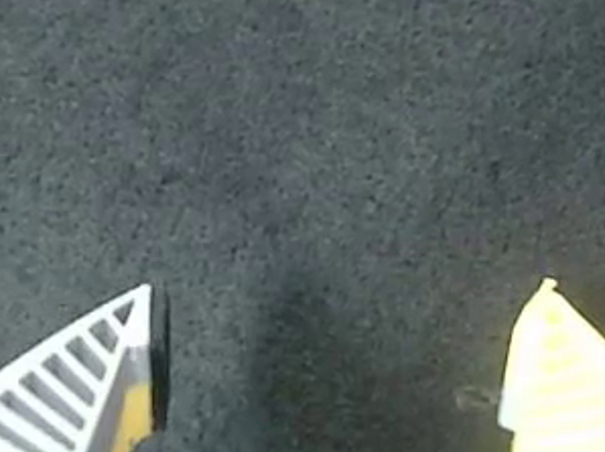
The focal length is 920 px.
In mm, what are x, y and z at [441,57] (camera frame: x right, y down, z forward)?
(21, -26, 141)

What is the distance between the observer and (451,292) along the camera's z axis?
14.0cm

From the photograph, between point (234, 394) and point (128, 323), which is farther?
point (234, 394)

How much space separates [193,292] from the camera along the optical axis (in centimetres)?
14.3

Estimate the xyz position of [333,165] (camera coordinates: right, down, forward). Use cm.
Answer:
(0.5, -0.9, 14.2)

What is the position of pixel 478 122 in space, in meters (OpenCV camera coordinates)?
(0.026, -0.016, 0.141)

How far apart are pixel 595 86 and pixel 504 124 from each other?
14 millimetres

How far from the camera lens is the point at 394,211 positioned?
141 mm

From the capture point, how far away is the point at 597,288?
5.44 inches

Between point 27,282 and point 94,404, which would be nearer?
point 94,404

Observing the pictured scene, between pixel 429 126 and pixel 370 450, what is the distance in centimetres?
4.9

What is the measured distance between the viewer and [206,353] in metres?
0.14

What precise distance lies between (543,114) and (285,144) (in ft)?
0.12

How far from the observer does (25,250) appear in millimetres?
145

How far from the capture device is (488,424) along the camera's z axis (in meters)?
0.14

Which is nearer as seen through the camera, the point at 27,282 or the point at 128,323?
the point at 128,323

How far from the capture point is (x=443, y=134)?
5.54 inches

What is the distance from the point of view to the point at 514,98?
0.14 meters

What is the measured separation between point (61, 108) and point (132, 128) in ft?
0.04

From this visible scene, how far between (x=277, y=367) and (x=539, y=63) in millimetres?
60
